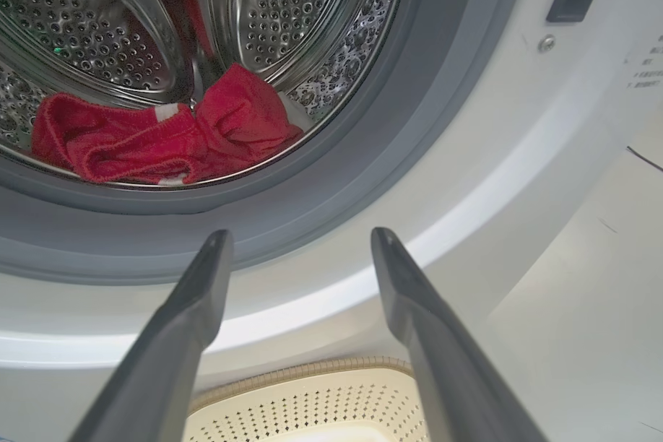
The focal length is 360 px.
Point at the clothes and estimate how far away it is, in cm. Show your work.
Location: (166, 136)
Edges: (33, 154), (285, 111)
Span in pixels = √((285 − 33)² + (154 − 111)²) = 256 px
Physical span ≈ 17.8 cm
Depth = focal length × physical span ÷ span in pixels = 360 × 17.8 ÷ 256 = 25.0 cm
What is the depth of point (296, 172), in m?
0.23
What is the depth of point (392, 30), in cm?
18.6
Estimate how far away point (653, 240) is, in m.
0.62
